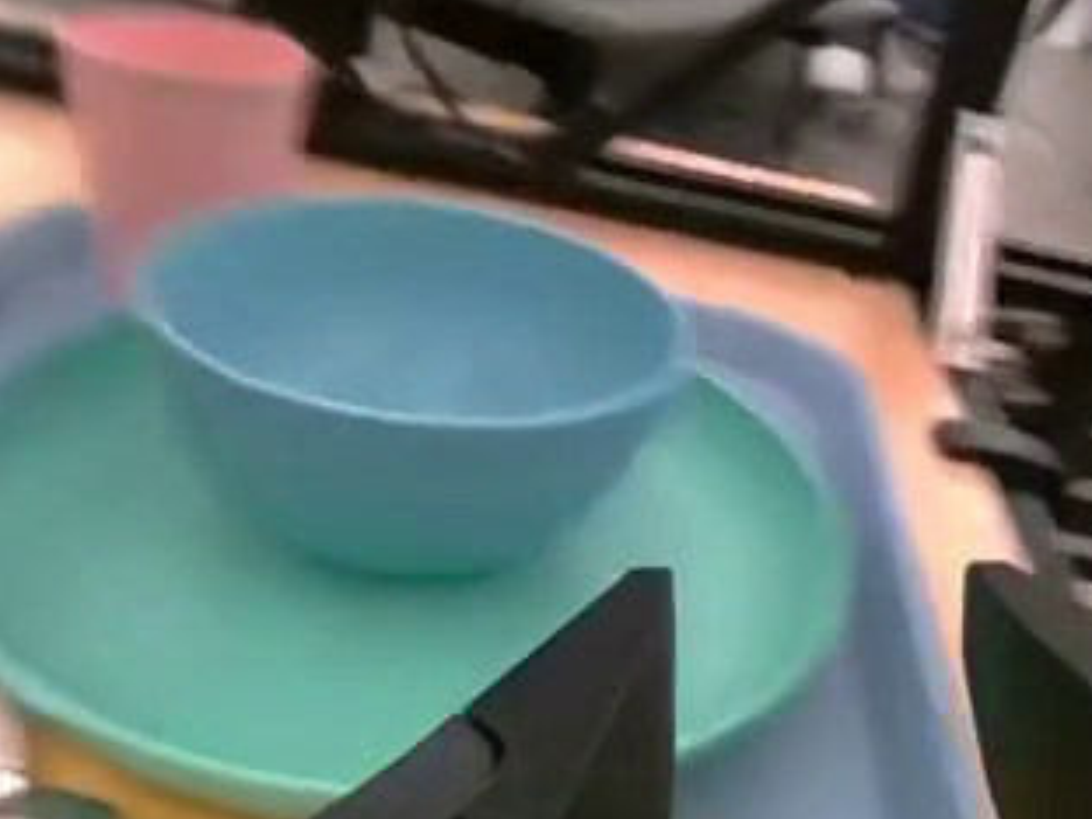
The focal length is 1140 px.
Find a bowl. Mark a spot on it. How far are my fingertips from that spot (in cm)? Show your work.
Where the fingertips would meet: pixel (810, 603), depth ~ 11.0 cm
Bowl: pixel (411, 372), depth ~ 37.5 cm
Forward = object depth - fingertip depth = 37.5 - 11.0 = 26.5 cm
Right of the fingertips ~ -10.7 cm
Down from the fingertips ~ -3.0 cm
Distance = sqrt(forward**2 + right**2 + down**2) = sqrt(26.5**2 + (-10.7)**2 + (-3.0)**2) = 28.7 cm
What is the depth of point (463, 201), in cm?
63.5
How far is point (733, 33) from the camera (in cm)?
62.3
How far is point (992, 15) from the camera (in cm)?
61.2
